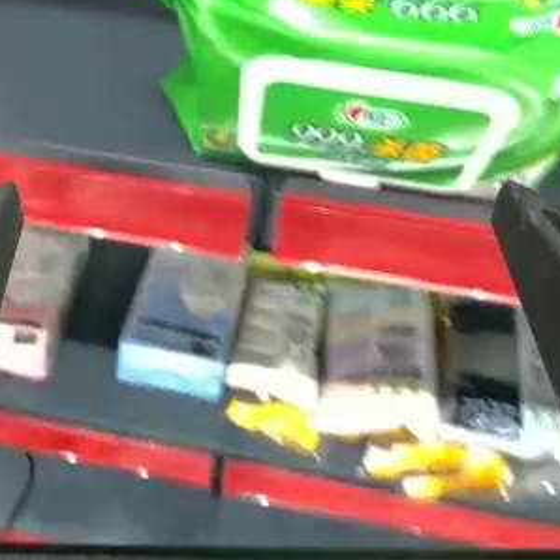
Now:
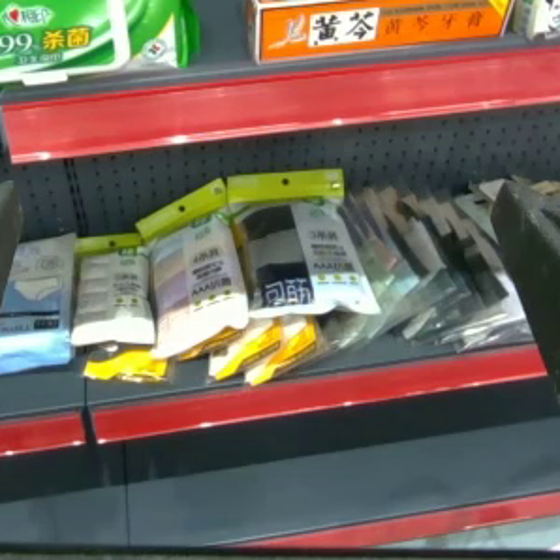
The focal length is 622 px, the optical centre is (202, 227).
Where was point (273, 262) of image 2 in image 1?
[478, 370]
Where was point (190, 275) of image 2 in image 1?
[374, 347]
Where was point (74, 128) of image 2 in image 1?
[362, 246]
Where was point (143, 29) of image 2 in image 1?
[510, 159]
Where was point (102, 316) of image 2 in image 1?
[265, 361]
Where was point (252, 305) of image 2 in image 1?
[442, 415]
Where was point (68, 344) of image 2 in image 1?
[220, 380]
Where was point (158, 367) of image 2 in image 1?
[310, 438]
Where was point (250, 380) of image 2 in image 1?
[409, 491]
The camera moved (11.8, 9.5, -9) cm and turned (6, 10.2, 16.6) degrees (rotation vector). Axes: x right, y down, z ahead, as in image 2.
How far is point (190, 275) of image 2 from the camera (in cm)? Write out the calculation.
Match in image 1: (374, 347)
Lens distortion: small
With the camera's turn undone = (374, 347) rotated by (-6, -10.2, -16.6) degrees = (299, 371)
Parallax in x = 299 − 190 = 109 px
Pixels from centre = 299 − 202 = 97 px
Depth = (focal length × move right − pixels from centre × move ahead) / parallax = (622 × 11.8 − 97 × (-9)) / 109 = (7339.6 − (-873)) / 109 = 8212.6 / 109 = 75.3 cm
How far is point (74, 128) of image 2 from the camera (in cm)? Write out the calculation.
Match in image 1: (362, 246)
Lens distortion: small
With the camera's turn undone = (362, 246) rotated by (-6, -10.2, -16.6) degrees = (258, 280)
Parallax in x = 258 − 74 = 184 px
Pixels from centre = 258 − 202 = 56 px
Depth = (focal length × move right − pixels from centre × move ahead) / parallax = (622 × 11.8 − 56 × (-9)) / 184 = (7339.6 − (-504)) / 184 = 7843.6 / 184 = 42.6 cm
